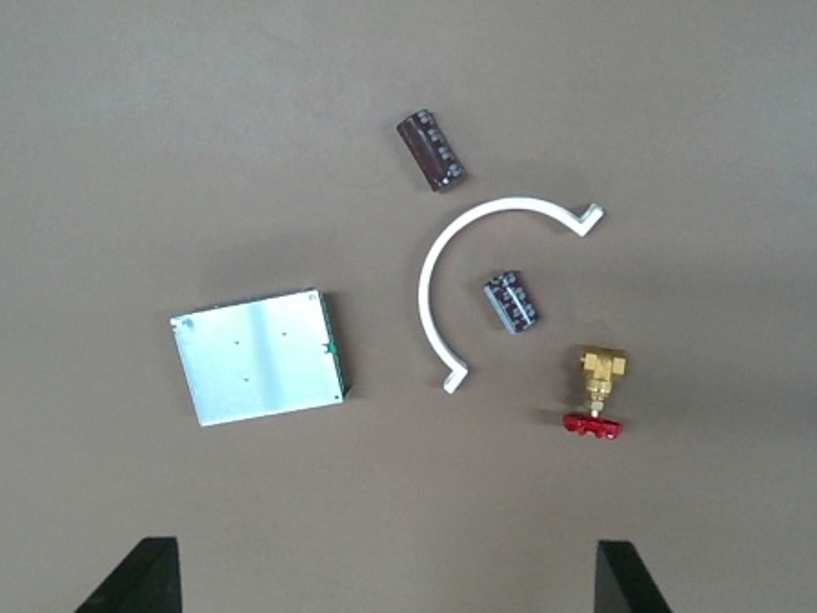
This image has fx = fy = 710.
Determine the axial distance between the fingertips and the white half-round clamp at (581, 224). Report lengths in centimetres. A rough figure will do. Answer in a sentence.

Along where the gripper points, the separation between its tips and the white half-round clamp at (581, 224) is 42cm.

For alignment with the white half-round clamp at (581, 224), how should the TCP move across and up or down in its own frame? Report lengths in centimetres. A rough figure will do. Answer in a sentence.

To center the white half-round clamp at (581, 224) on the tool axis, the gripper moves 13cm right and 10cm up.

